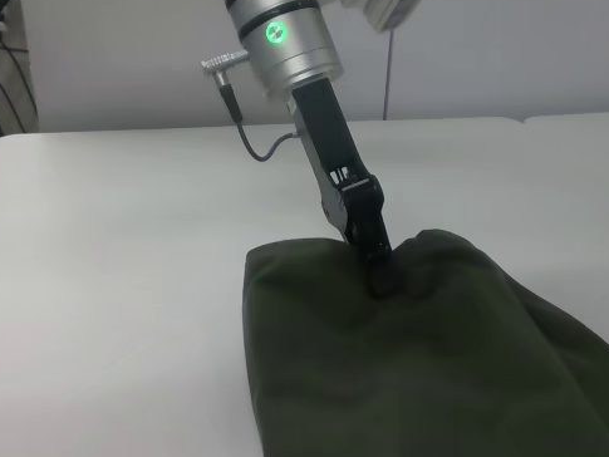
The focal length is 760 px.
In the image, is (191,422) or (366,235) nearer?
(191,422)

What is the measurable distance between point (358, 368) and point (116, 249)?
0.788 feet

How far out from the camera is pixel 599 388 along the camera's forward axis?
471 millimetres

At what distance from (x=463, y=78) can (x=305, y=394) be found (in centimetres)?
57.9

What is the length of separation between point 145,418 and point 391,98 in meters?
0.58

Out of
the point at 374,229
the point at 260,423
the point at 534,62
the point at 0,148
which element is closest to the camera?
the point at 260,423

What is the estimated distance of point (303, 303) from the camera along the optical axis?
530mm

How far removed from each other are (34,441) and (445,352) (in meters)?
0.25

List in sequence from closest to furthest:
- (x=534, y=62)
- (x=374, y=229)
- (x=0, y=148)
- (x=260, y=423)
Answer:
1. (x=260, y=423)
2. (x=374, y=229)
3. (x=0, y=148)
4. (x=534, y=62)

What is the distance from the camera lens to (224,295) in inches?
21.91

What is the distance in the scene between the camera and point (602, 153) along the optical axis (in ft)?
2.71

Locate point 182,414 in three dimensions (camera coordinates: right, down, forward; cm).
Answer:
(-7.1, 10.8, 44.3)

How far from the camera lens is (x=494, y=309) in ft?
1.71

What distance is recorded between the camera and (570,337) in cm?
51.7

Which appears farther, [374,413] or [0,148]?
[0,148]

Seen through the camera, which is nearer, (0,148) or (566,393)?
(566,393)

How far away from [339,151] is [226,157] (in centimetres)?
30.6

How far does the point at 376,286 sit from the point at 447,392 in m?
0.11

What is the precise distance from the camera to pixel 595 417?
1.460ft

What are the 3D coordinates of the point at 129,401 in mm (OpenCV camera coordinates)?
(-103, 102, 453)

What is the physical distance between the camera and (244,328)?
20.13 inches

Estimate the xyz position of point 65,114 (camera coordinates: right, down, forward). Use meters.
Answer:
(-0.269, -0.128, 0.864)

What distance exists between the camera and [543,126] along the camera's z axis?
898 millimetres
